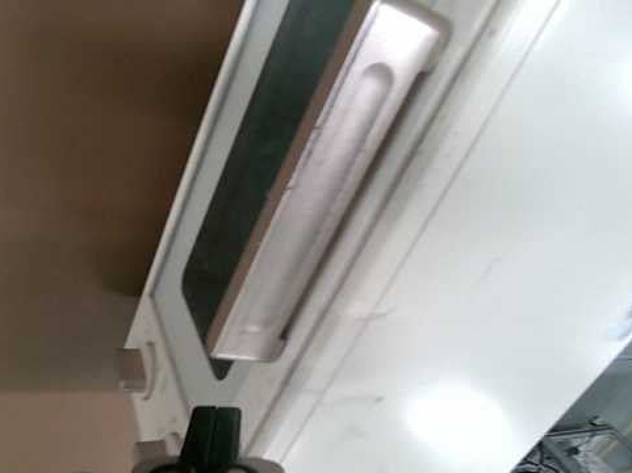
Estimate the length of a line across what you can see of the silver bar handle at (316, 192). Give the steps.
True span ≈ 13.3 cm
Edge pixels: (232, 361), (413, 0)
Span in the image = √((413 - 232)² + (361 - 0)²) = 404 px
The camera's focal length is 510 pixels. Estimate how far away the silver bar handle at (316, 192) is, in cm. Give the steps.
Distance from the camera = focal length × true span / span in the image = 510 × 13.3 / 404 = 16.8 cm
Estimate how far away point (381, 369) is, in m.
0.198
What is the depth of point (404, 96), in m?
0.150
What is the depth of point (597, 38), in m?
0.143
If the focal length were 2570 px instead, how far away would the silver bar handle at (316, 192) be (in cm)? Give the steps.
Distance from the camera = focal length × true span / span in the image = 2570 × 13.3 / 404 = 84.6 cm
